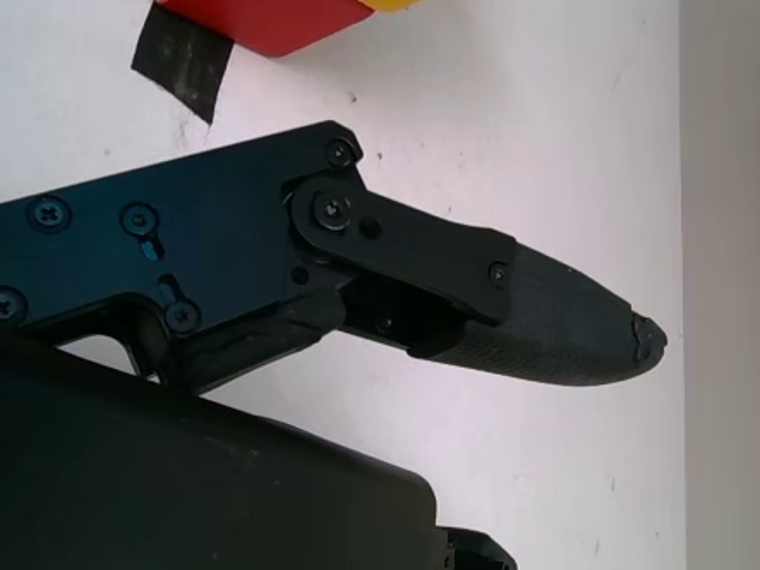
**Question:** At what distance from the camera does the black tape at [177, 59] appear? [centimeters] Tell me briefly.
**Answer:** Somewhere near 20.0 cm.

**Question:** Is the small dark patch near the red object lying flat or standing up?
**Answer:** It looks to be lying flat on the white surface.

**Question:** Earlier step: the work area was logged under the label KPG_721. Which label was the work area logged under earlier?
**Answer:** The work area was logged under the label KPG_721.

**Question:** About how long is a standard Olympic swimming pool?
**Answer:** An Olympic swimming pool is 50 metres long.

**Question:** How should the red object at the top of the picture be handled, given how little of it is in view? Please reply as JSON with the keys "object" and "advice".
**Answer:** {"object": "red object at the top edge", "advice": "Move the camera to see all of it before choosing a grip, then grasp it gently."}

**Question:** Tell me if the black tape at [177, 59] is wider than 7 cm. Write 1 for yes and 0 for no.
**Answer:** 0

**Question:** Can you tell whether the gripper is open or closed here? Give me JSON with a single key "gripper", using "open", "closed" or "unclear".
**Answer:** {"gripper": "unclear"}

